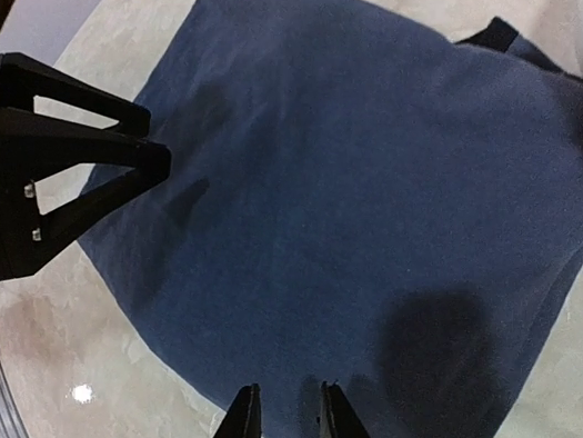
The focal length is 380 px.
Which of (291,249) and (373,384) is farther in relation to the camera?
(291,249)

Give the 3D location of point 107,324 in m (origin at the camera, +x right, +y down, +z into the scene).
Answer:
(-0.137, 0.079, 0.254)

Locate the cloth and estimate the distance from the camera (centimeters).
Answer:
[372, 163], 15.7 centimeters

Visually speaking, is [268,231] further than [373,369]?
Yes

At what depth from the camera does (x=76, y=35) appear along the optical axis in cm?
40.3

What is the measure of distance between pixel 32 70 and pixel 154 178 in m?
0.08

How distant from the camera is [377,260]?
0.15m

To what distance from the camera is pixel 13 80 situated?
0.417 ft

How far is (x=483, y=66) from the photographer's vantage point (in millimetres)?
139

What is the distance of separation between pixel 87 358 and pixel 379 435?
0.23m

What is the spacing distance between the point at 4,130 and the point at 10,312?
1.111 feet

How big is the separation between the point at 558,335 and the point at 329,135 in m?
0.14

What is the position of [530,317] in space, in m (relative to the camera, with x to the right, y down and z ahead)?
(0.089, 0.037, 0.119)

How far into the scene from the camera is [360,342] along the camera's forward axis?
14.2 centimetres

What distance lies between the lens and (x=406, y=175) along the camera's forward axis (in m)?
0.15

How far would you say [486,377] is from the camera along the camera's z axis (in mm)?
121

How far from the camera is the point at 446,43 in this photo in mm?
148

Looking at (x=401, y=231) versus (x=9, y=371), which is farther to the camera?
(x=9, y=371)
